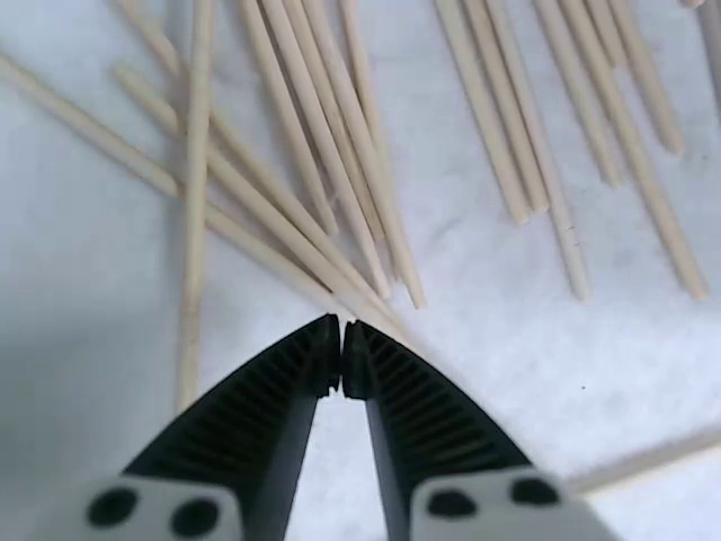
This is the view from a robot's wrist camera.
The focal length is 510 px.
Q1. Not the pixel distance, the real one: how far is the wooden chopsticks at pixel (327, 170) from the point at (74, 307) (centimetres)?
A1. Going straight from the wooden chopsticks at pixel (327, 170) to the point at (74, 307) covers 8.6 cm.

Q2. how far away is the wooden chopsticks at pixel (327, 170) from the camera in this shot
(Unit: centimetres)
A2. The range from the camera to the wooden chopsticks at pixel (327, 170) is 16.4 cm.

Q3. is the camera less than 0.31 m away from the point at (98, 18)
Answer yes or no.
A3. Yes

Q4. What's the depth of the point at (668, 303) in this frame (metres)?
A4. The depth of the point at (668, 303) is 0.184 m.

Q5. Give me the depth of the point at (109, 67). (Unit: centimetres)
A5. Seen from the camera, the point at (109, 67) lies at a depth of 15.2 cm.

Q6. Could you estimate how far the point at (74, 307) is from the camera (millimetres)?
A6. In camera coordinates, the point at (74, 307) has a depth of 152 mm.

